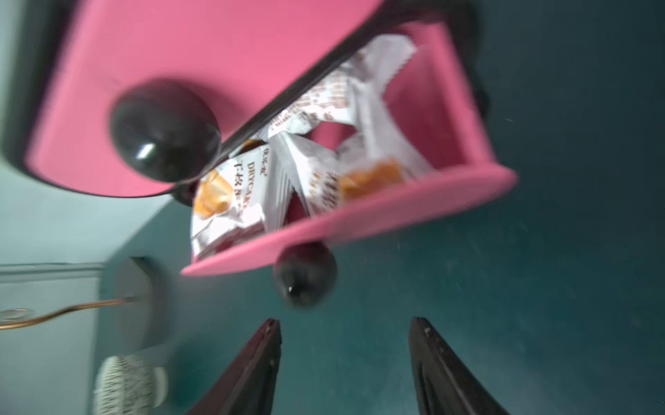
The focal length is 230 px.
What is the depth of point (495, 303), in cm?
14.9
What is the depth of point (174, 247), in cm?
41.6
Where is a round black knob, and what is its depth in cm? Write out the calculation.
Position in the image: (165, 131)
Edge pixels: (131, 167), (197, 96)
Apparent span = sqrt((197 - 131)^2 + (167 - 96)^2) = 97 px
Actual span ≈ 3.1 cm
Distance = focal length * actual span / apparent span = 230 * 3.1 / 97 = 7.4 cm
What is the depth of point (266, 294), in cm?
26.8
